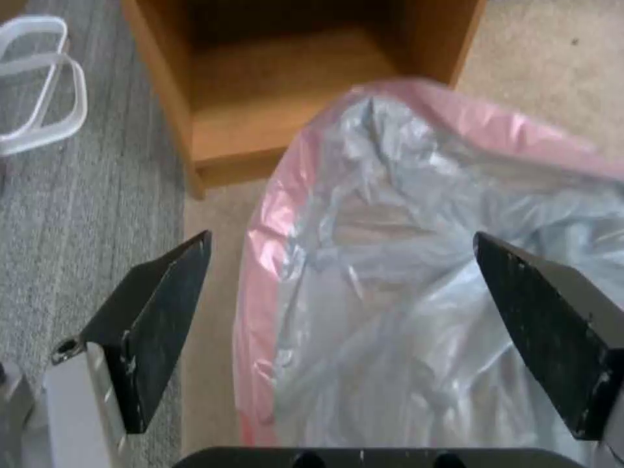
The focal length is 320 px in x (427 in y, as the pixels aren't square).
**Question:** Check which of the surface at (573, 112) and the surface at (181, 208) is farther from the camera.
Options: the surface at (181, 208) | the surface at (573, 112)
**Answer:** the surface at (573, 112)

**Question:** Are the camera and the surface at (87, 248) less than 110 cm apart?
Options: No | Yes
**Answer:** Yes

**Question:** Give me the range from the camera to the surface at (199, 208).
Options: 50.1 cm | 23.5 cm
**Answer:** 50.1 cm

